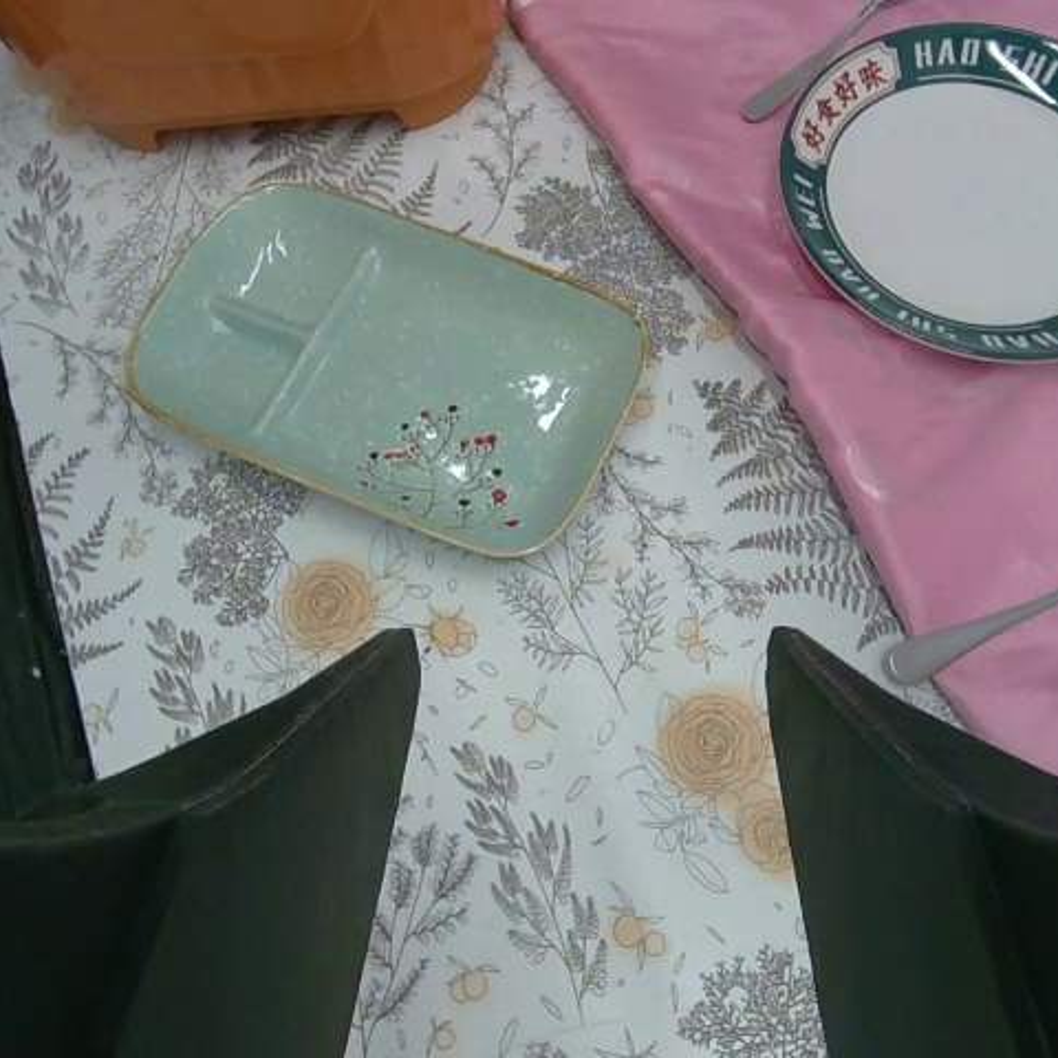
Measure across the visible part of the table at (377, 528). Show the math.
Actual size ≈ 33.6 cm
Edge pixels: (57, 600), (806, 432)
Size in the image = √((806 − 57)² + (600 − 432)²) = 768 px
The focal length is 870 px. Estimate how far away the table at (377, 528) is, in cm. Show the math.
Depth = focal length × actual size ÷ size in the image = 870 × 33.6 ÷ 768 = 38.1 cm
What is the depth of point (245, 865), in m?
0.08
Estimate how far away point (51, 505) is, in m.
0.38
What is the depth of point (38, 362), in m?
0.41
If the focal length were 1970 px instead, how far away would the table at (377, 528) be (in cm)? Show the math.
Depth = focal length × actual size ÷ size in the image = 1970 × 33.6 ÷ 768 = 86.2 cm
